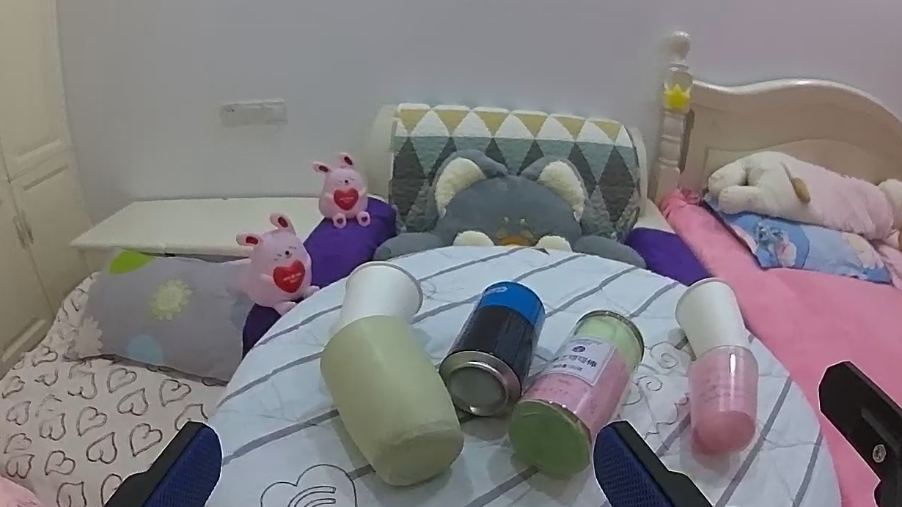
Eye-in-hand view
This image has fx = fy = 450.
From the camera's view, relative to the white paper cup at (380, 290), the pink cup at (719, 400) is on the right.
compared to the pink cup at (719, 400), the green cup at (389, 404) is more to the left in this shot.
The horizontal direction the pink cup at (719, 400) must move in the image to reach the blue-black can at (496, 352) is left.
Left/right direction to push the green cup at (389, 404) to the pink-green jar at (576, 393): right.
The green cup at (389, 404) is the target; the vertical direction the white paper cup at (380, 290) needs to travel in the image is down.
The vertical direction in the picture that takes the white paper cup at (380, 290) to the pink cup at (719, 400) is down.
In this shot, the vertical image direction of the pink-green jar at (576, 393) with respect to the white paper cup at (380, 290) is down.
